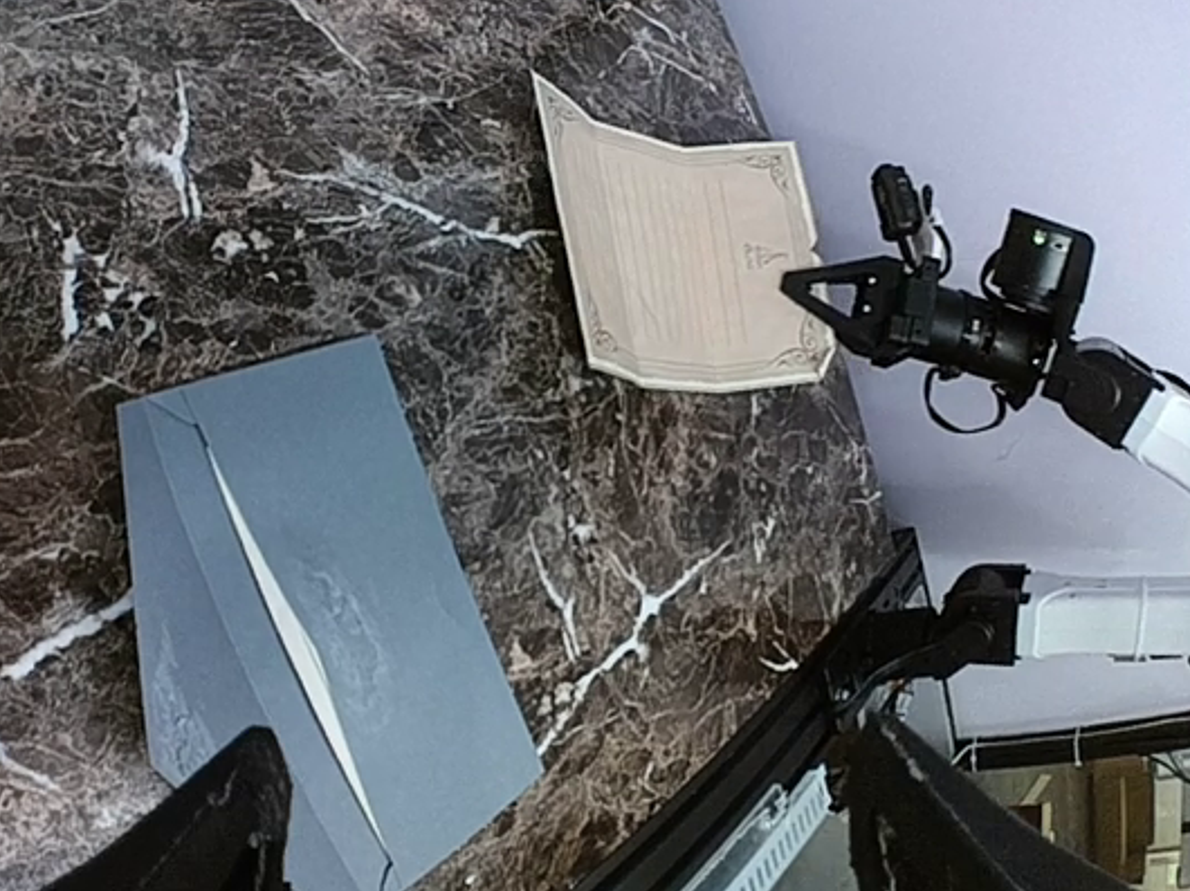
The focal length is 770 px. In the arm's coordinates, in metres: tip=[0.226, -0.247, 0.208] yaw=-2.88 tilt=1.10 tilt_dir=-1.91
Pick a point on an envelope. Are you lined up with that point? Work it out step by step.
Envelope: at (306, 609)
Where the gripper would land if it went straight down: (156, 694)
Error right in the image ≈ 0.063 m
Error up in the image ≈ 0.035 m
Image right, in the arm's axes = (cos(yaw), sin(yaw)) = (cos(-2.88), sin(-2.88)) = (-0.966, -0.259)
Image up, in the arm's axes = (-sin(yaw), cos(yaw)) = (0.259, -0.966)
Move = error right × image right + error up × image up = 0.063 × (-0.966, -0.259) + 0.035 × (0.259, -0.966) = (-0.052, -0.050) m
New position = tip + move = (0.226, -0.247) + (-0.052, -0.050) = (0.174, -0.297) m
Length of the move = √((-0.052)² + (-0.050)²) = 0.072 m
Lined up (within 0.02 m)? 0.072 ≥ 0.02, so no
